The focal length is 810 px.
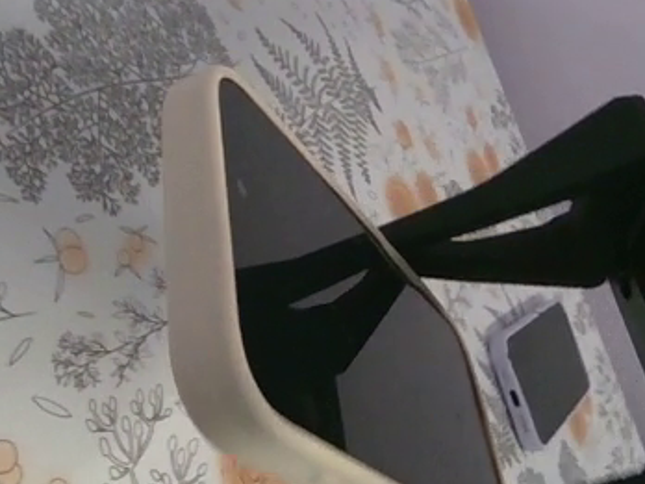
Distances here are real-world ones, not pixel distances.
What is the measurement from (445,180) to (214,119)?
1.341ft

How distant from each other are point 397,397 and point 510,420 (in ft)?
1.150

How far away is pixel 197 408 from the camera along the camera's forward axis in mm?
121

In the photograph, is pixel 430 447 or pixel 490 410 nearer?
pixel 430 447

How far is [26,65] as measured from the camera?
0.846 feet

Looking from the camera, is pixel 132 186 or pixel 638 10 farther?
pixel 638 10

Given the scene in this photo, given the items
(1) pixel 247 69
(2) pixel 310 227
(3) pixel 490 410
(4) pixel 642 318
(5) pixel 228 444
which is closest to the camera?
(5) pixel 228 444

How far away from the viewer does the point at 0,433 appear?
0.694 feet

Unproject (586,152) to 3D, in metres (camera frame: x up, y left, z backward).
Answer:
(0.022, -0.066, -0.204)

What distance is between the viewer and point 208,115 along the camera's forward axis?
5.64 inches

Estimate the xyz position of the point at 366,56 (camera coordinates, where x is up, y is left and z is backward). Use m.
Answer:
(0.113, -0.026, -0.489)

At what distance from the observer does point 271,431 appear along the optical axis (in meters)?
0.122

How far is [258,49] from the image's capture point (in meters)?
0.385

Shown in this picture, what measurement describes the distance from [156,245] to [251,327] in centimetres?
16.6

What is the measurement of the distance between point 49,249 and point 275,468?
5.59 inches

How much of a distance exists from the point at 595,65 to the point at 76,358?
0.622 m

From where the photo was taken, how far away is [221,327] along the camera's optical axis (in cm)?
12.1

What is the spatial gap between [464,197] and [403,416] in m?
0.062

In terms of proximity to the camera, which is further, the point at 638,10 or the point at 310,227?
the point at 638,10

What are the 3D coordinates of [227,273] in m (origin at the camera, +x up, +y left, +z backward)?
(-0.005, 0.015, -0.126)

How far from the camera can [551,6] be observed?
73.7 centimetres

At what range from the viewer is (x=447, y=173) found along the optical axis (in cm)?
54.6

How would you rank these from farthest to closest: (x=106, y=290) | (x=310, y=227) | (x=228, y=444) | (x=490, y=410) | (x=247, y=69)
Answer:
(x=490, y=410)
(x=247, y=69)
(x=106, y=290)
(x=310, y=227)
(x=228, y=444)
